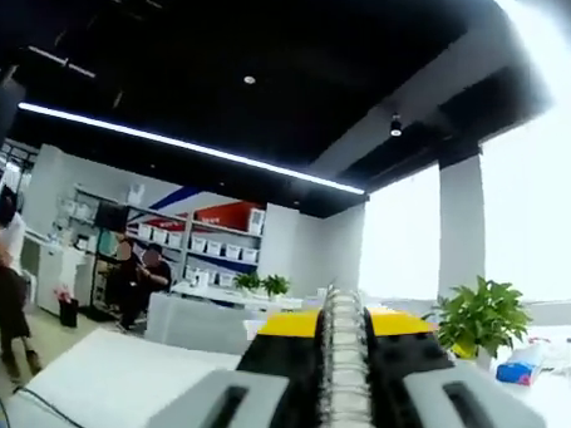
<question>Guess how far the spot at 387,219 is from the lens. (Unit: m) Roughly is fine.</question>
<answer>3.78 metres.</answer>
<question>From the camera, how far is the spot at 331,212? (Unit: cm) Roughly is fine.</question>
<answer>567 centimetres.</answer>
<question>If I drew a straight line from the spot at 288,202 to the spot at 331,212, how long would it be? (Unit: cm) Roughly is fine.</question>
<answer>98 centimetres.</answer>
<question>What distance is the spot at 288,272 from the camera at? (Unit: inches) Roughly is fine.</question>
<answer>208 inches.</answer>
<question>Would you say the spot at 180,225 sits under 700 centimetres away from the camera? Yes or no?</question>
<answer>Yes.</answer>
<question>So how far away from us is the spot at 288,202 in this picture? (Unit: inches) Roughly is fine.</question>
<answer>221 inches.</answer>
